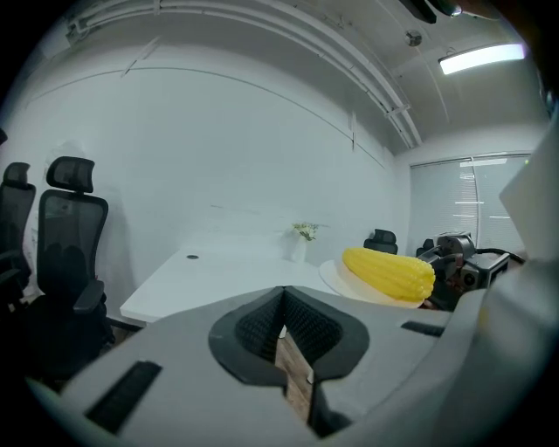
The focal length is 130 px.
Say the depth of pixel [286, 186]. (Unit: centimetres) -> 101.8 cm.
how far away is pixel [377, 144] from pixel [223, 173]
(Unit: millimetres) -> 2344 mm.
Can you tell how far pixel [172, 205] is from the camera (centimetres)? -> 68.8 cm.
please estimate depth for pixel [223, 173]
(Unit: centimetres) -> 81.1 cm.
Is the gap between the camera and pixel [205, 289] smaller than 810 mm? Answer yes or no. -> Yes.
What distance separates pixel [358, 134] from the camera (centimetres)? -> 143.0 cm.
